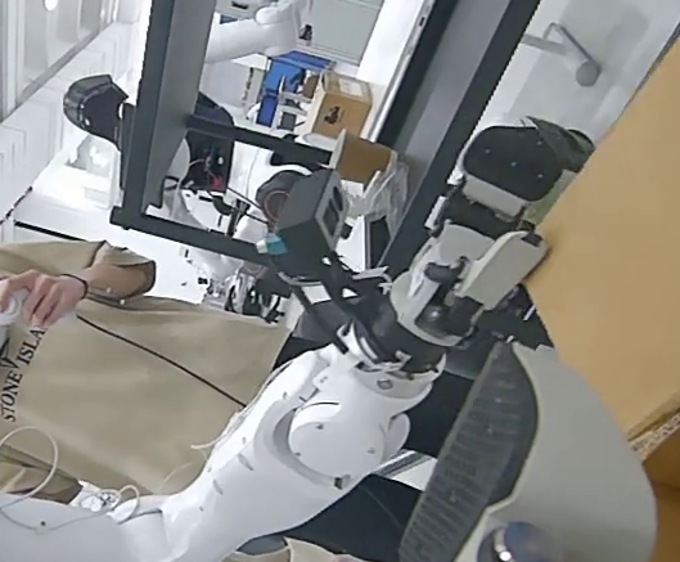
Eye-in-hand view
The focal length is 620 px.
> From the camera's point of view, which is nearer: the point at (320,373) or the point at (530,400)?
The point at (530,400).
> Depth estimate for the point at (14,390), please.
About 84.4 centimeters.
> How much further from the camera does the point at (109,374) appear to be than the point at (163,534)?
About 25.8 centimeters.
